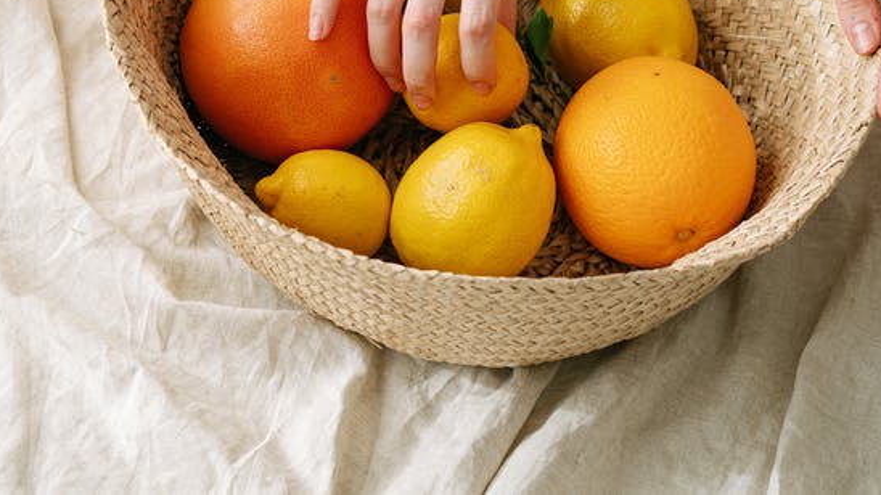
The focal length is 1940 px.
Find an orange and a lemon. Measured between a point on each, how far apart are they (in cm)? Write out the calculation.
Orange: at (280, 55), depth ≈ 84.9 cm
Lemon: at (475, 203), depth ≈ 80.3 cm
Difference across the image ≈ 9.9 cm
Depth difference = 84.9 − 80.3 = 4.6 cm
Straight-line distance = √(difference across the image² + depth difference²) = √(9.9² + 4.6²) = 10.9 cm
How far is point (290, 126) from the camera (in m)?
0.86
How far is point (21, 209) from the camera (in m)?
0.93
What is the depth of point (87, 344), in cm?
87.6
